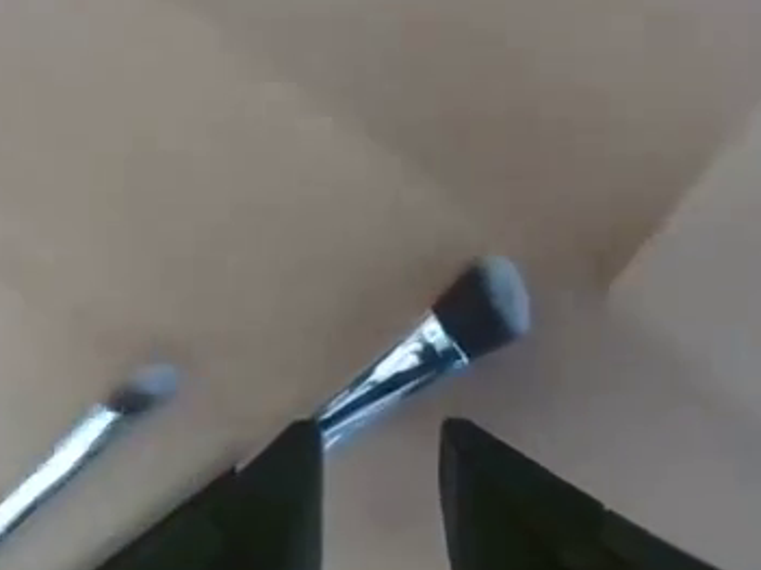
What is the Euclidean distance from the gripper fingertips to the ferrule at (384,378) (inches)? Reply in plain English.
From the end effector fingertips to the ferrule at (384,378) it is 1.0 in.
